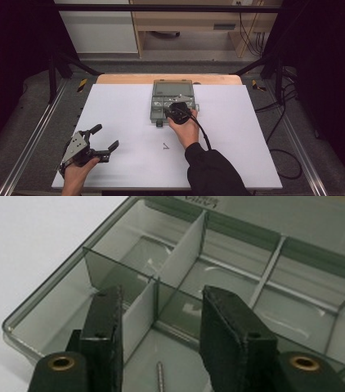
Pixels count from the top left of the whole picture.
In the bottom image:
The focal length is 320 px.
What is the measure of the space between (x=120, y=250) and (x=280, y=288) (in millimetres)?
109

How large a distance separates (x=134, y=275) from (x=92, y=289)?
47 mm

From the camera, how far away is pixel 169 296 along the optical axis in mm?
168

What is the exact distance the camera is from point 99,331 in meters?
0.076

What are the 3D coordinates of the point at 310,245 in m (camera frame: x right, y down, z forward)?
(0.074, -0.026, 0.181)

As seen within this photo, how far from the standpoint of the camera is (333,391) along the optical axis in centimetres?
6.6

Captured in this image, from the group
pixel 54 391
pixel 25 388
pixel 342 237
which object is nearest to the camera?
pixel 54 391

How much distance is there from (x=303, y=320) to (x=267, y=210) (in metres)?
0.105

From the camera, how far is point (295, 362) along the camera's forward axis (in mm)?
75

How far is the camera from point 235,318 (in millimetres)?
85

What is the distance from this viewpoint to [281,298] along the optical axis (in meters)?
0.210

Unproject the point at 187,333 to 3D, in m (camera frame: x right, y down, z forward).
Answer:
(0.008, 0.023, 0.188)

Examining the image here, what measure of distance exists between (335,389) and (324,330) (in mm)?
143

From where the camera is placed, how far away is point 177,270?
7.60 inches

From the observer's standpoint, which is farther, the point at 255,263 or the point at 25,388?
the point at 255,263

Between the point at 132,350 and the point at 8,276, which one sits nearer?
the point at 132,350

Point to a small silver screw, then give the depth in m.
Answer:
[161,382], 0.170 m

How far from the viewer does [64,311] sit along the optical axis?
0.183 metres
